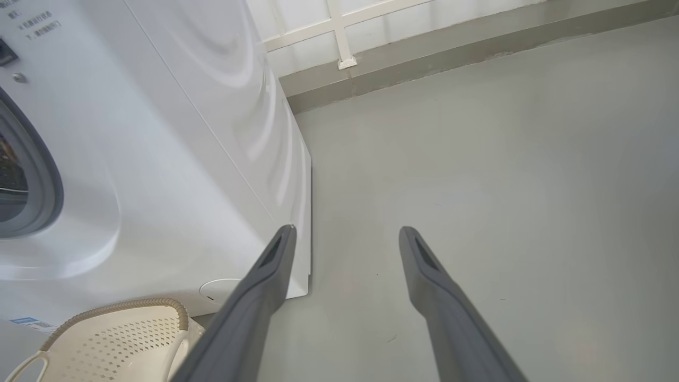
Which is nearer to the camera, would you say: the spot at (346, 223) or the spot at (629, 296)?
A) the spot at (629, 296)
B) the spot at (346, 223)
A
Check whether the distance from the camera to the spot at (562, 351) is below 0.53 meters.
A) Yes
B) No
A
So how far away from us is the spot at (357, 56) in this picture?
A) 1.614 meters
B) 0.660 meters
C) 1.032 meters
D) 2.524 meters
C
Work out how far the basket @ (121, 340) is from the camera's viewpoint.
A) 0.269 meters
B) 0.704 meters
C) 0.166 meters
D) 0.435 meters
D
